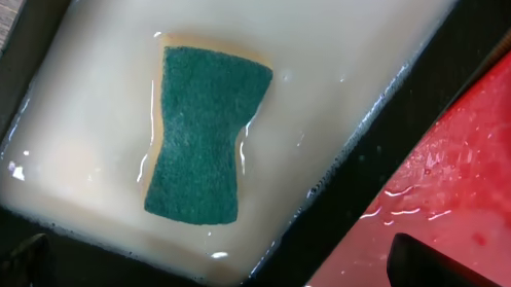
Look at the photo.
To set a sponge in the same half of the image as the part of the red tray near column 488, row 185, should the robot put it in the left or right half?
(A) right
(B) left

A

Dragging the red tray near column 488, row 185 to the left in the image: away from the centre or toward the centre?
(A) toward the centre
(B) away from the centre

A

